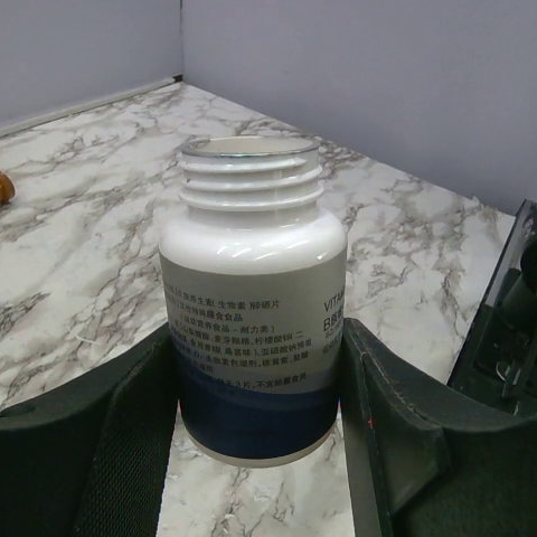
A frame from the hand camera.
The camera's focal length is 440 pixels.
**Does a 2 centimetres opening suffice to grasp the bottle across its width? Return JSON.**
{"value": false}

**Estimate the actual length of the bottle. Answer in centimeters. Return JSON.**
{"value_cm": 8.9}

